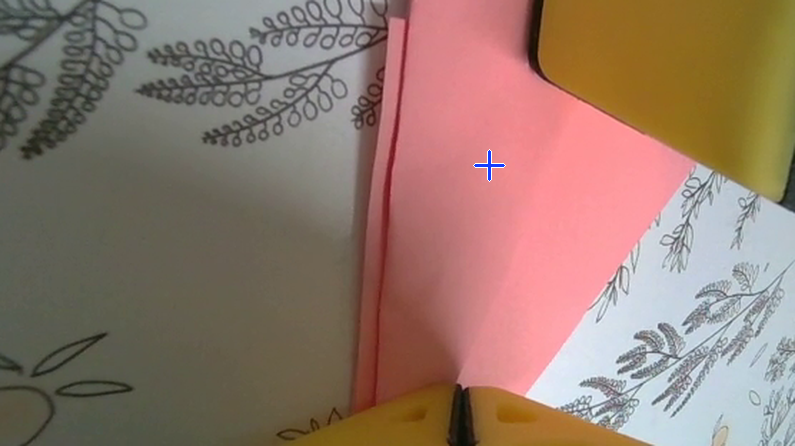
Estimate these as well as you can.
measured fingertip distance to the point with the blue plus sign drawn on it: 0.04 metres
